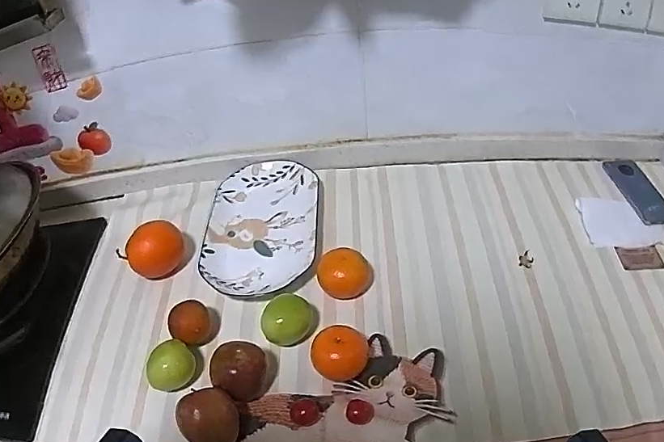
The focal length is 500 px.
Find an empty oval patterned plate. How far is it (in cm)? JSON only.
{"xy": [262, 228], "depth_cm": 70.9}
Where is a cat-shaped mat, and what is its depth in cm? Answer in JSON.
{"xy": [348, 429], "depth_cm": 51.4}
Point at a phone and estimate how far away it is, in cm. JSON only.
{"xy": [639, 202], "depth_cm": 70.5}
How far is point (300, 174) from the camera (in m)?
0.764
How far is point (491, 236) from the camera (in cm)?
68.1
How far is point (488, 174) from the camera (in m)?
0.768
